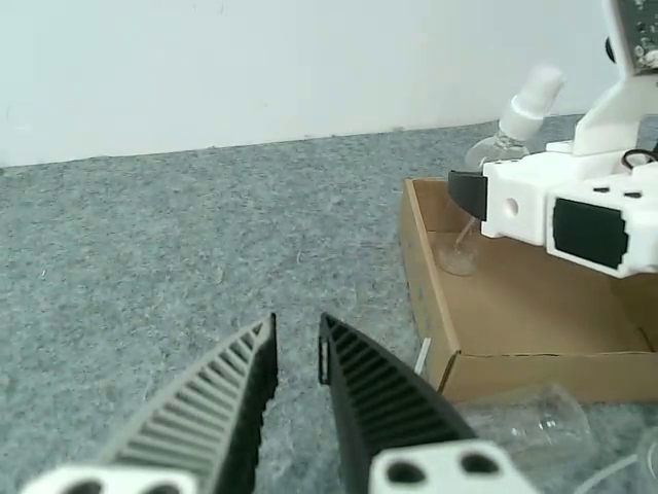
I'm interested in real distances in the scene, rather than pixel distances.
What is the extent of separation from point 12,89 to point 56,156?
82 millimetres

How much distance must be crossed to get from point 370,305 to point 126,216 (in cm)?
25.0

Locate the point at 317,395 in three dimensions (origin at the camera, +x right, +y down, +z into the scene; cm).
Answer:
(-0.7, 9.5, 30.3)

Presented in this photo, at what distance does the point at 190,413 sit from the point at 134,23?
48.0 cm

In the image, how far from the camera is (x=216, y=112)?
542 mm

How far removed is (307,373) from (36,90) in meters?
0.42

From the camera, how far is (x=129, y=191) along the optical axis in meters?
0.47

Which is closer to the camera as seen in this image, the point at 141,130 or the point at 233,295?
the point at 233,295

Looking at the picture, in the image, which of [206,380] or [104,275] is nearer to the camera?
[206,380]

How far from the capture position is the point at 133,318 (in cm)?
35.3

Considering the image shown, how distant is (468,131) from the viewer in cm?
58.1

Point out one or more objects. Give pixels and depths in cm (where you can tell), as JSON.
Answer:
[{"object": "cardboard box", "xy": [429, 297], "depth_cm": 30.8}, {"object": "clear bottle", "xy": [534, 412]}]

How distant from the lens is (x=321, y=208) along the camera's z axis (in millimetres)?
460

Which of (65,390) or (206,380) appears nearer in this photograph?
(206,380)

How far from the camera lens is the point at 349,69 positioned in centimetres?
53.8

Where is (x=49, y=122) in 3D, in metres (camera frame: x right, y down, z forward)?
(-0.305, -0.139, 0.511)

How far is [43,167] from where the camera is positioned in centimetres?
50.3

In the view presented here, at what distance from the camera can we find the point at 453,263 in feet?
1.31
